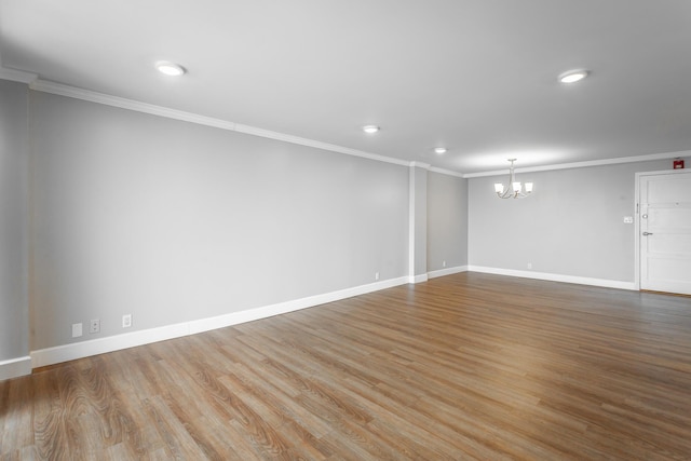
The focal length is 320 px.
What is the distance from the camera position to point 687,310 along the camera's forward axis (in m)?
4.70

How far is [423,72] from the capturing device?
261 cm

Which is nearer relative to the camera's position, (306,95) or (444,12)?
(444,12)

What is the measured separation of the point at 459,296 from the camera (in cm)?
556

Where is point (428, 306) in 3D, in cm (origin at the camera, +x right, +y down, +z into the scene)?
(128, 117, 492)

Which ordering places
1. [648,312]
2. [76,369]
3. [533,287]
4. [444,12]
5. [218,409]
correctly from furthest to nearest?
[533,287], [648,312], [76,369], [218,409], [444,12]

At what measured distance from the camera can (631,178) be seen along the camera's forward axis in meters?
6.07

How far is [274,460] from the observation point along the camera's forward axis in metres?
1.75

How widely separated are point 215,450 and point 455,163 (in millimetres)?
6402

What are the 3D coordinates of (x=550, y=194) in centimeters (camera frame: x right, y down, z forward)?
(453, -79, 704)

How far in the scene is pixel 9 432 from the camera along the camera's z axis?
1967mm

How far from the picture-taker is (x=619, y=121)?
3.80 metres

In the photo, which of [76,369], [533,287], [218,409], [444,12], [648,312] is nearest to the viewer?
[444,12]

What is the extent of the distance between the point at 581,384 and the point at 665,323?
107 inches

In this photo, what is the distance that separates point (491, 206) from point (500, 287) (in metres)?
2.48

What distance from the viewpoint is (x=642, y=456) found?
179 cm

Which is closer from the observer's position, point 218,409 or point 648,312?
point 218,409

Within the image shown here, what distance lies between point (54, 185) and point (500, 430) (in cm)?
410

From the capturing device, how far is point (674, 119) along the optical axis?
3.72 meters

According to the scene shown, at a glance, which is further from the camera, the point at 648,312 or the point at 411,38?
the point at 648,312

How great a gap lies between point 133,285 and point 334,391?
7.75ft

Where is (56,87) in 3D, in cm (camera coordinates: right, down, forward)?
(-261, -129, 288)

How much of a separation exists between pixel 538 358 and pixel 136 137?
460 centimetres
